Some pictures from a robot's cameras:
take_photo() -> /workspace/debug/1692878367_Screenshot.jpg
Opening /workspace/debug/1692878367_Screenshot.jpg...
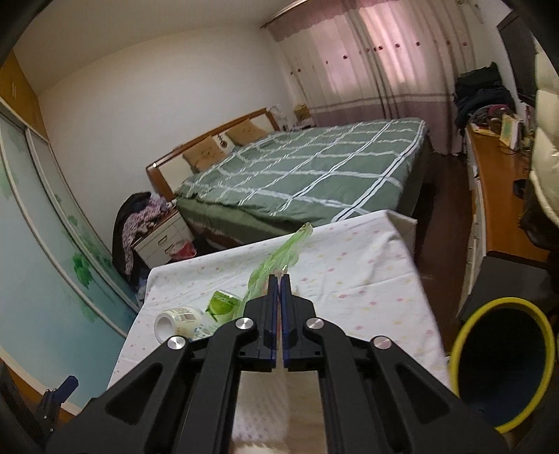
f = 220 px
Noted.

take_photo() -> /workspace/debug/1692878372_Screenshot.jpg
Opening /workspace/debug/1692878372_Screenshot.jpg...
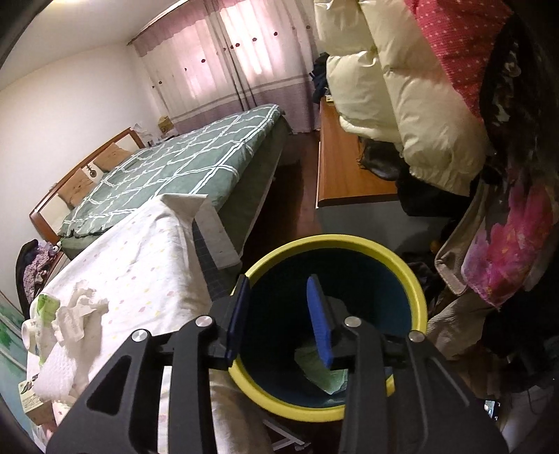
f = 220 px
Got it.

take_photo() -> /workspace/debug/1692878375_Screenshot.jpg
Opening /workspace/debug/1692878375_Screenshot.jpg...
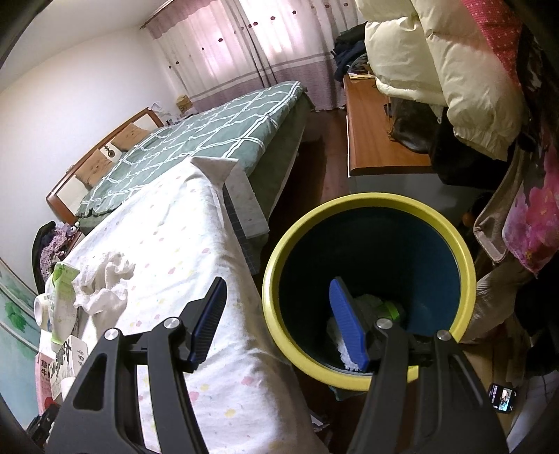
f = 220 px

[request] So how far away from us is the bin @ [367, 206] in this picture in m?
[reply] That's 0.27 metres.
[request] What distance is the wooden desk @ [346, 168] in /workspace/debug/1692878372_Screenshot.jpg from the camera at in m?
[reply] 0.66 metres.
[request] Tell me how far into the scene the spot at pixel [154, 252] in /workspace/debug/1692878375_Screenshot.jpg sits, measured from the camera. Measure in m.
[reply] About 0.26 metres.
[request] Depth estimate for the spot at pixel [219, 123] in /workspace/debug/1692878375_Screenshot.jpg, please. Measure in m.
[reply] The camera is 1.39 metres from the spot at pixel [219, 123] in /workspace/debug/1692878375_Screenshot.jpg.
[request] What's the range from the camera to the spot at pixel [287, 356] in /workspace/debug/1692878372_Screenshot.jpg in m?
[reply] Roughly 0.35 metres from the viewpoint.
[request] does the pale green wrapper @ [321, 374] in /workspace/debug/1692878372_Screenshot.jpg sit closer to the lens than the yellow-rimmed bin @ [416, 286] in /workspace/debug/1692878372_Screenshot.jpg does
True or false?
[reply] False
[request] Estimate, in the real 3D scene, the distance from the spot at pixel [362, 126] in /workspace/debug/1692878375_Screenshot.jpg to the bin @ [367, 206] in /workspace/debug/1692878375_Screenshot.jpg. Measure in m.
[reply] Estimated: 0.58 metres.
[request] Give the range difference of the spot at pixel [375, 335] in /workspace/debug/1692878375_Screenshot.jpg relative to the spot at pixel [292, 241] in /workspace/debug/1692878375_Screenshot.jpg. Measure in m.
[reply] My estimate is -0.20 metres.
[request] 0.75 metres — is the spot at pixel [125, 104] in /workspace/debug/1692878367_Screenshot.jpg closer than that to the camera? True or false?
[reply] False
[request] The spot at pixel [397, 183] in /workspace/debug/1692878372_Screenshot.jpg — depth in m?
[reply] Its depth is about 0.34 metres.
